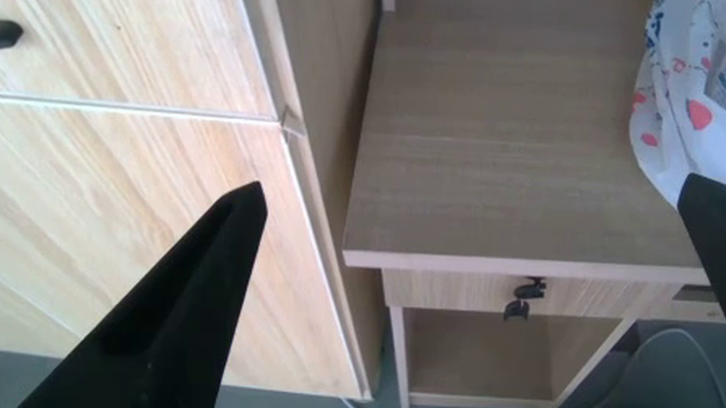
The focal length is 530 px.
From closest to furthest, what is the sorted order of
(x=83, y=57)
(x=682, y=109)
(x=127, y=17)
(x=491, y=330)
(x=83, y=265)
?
1. (x=127, y=17)
2. (x=83, y=57)
3. (x=682, y=109)
4. (x=83, y=265)
5. (x=491, y=330)

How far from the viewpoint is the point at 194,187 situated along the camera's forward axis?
1.602 ft

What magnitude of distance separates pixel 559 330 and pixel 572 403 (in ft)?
0.722

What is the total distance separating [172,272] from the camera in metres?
0.099

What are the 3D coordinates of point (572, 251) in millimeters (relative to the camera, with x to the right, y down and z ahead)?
(175, 40, 444)

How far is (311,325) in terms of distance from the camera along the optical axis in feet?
2.366

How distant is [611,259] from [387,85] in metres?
0.283

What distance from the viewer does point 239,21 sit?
0.333 metres

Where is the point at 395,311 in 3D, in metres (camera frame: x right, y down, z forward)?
(0.037, 0.127, 0.636)

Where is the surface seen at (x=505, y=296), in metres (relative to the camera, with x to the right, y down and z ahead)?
(0.138, 0.091, 0.516)

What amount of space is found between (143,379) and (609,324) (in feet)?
2.209

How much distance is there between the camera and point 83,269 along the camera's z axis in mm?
672

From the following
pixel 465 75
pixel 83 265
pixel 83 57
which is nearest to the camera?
pixel 83 57

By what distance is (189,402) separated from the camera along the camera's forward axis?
0.312 ft

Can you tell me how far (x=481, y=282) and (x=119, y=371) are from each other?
44.4 cm

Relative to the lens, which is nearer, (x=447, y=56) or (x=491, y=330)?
(x=447, y=56)

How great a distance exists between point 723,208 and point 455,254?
0.347 metres

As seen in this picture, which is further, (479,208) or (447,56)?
(447,56)

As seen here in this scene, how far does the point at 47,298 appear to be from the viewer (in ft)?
2.542

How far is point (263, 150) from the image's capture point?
430 mm

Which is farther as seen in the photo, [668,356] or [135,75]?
[668,356]

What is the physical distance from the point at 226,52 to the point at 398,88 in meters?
0.248

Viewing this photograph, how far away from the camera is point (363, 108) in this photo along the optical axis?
607mm
